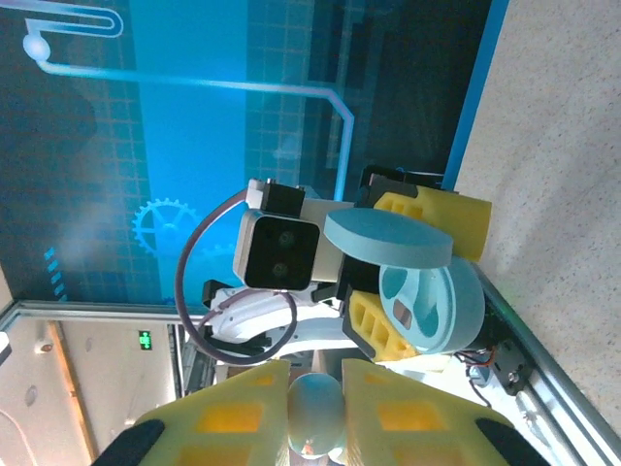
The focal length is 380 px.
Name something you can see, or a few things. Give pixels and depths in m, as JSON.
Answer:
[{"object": "light blue earbud", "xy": [315, 412], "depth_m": 0.084}, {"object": "open case", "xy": [433, 302], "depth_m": 0.146}]

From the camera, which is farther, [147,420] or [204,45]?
[204,45]

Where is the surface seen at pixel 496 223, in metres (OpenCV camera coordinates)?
(0.285, -0.020, 0.584)

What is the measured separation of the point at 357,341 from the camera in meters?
0.199

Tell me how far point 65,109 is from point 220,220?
348 millimetres

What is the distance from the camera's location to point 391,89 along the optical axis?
71.0 cm

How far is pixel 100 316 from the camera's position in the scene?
888mm

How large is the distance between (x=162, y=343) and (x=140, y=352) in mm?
317

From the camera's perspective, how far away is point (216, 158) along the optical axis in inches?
29.57

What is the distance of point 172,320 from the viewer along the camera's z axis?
2.943 ft

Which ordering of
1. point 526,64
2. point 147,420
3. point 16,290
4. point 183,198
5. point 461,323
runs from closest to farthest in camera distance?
point 147,420 → point 461,323 → point 526,64 → point 183,198 → point 16,290

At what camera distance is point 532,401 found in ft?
1.578

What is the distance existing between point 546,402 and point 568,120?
341 mm

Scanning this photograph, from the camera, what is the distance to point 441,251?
0.124 metres

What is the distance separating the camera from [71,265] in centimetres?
84.6

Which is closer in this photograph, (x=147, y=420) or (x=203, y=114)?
(x=147, y=420)

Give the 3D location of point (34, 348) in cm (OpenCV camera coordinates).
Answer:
(-210.9, 84.5, 285.6)

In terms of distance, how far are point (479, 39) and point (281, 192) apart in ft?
2.139
